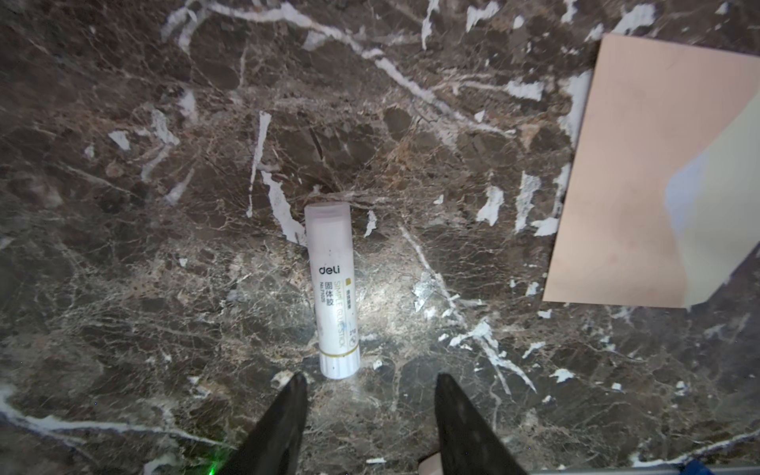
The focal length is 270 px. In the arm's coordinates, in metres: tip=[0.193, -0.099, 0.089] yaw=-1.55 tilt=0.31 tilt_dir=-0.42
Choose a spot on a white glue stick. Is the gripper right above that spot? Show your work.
White glue stick: pixel (328, 216)
Going straight down, the gripper lands at: (353, 311)
Gap right in the image: about -0.012 m
Gap up in the image: about 0.051 m
Image right, in the arm's axes = (cos(yaw), sin(yaw)) = (cos(-1.55), sin(-1.55)) = (0.021, -1.000)
Image up, in the arm's axes = (-sin(yaw), cos(yaw)) = (1.000, 0.021)
Move = gap right * image right + gap up * image up = -0.012 * (0.021, -1.000) + 0.051 * (1.000, 0.021) = (0.051, 0.013) m
New position = tip + move = (0.193, -0.099) + (0.051, 0.013) = (0.244, -0.086) m
Distance to move = sqrt(0.051^2 + 0.013^2) = 0.053 m
Lined up (within 0.02 m)? 0.053 >= 0.02, so no
